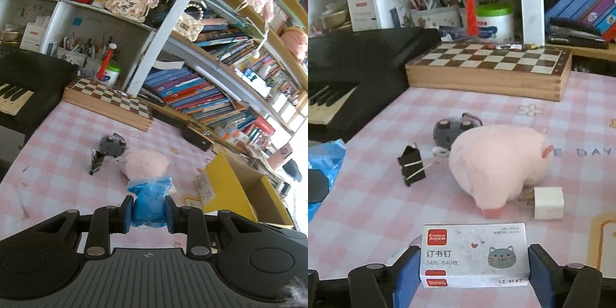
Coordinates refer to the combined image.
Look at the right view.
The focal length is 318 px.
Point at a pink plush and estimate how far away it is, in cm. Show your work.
Position in the image: (500, 158)
Edge pixels: (462, 189), (534, 129)
Size in pixels = √((534 - 462)² + (189 - 129)²) = 94 px
Actual size ≈ 9.5 cm
Distance from the camera = focal length · actual size / size in pixels = 318 · 9.5 / 94 = 32.1 cm
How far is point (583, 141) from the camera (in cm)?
40.9
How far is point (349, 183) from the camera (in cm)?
38.4
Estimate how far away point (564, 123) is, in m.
0.444
